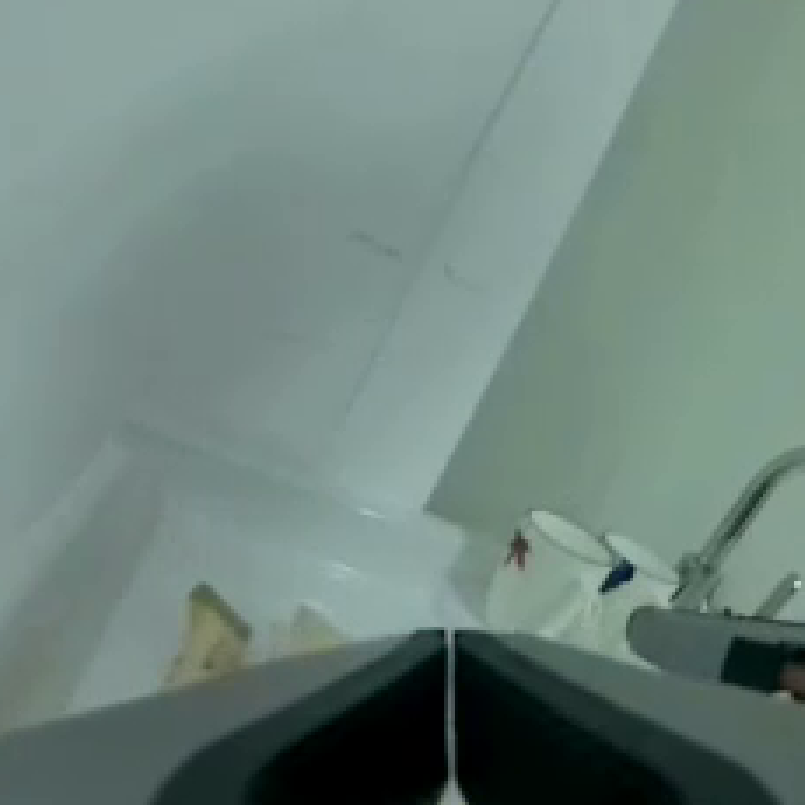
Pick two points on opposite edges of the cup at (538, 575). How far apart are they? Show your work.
Actual span ≈ 7.5 cm
Opposite edges: (501, 563), (598, 595)
Span in the image = √((598 - 501)² + (595 - 563)²) = 102 px
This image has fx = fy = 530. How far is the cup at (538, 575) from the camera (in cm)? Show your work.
Depth = focal length × actual span / span in the image = 530 × 7.5 / 102 = 39.0 cm
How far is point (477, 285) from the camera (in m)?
0.41
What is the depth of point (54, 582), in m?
0.21
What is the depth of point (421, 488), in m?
0.44
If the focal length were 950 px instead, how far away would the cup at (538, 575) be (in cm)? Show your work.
Depth = focal length × actual span / span in the image = 950 × 7.5 / 102 = 69.9 cm
